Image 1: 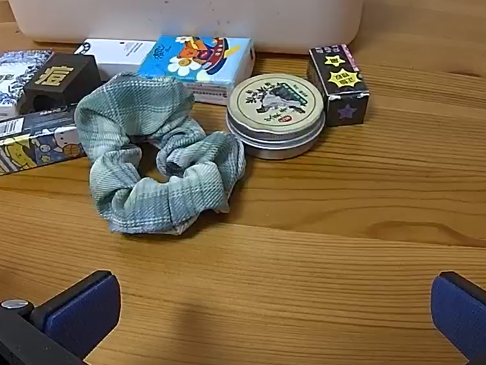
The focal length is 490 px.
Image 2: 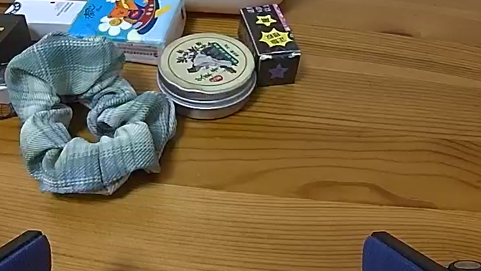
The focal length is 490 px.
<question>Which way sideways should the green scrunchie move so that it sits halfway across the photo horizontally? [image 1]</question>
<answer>right</answer>
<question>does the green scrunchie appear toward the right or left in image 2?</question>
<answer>left</answer>
